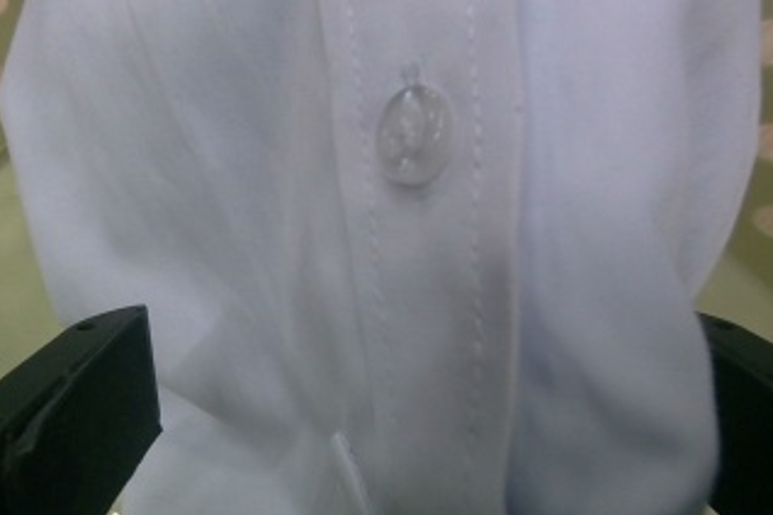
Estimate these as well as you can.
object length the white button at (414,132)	1.1cm.
